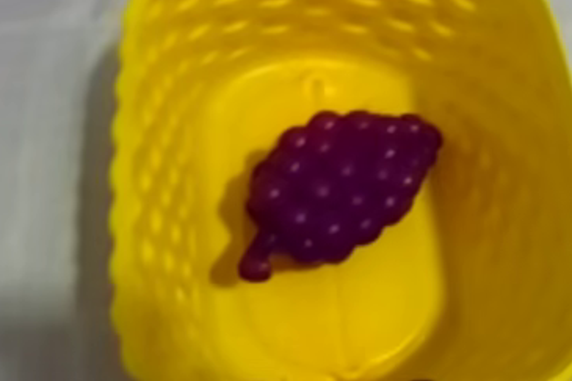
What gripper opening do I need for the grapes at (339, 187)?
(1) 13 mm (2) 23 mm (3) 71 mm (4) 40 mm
3
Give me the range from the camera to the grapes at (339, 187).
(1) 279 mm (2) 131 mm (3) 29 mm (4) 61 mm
1
